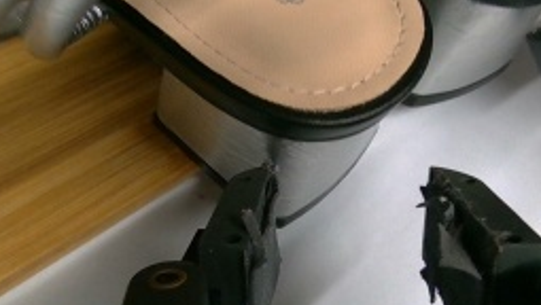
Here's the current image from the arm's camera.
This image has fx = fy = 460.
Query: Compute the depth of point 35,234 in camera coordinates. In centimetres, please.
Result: 12
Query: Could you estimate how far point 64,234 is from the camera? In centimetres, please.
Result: 12
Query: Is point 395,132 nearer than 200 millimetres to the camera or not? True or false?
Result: True.
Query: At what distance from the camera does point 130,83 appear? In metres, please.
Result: 0.15
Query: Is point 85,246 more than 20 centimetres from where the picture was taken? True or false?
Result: False.
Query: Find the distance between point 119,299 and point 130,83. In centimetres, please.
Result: 6
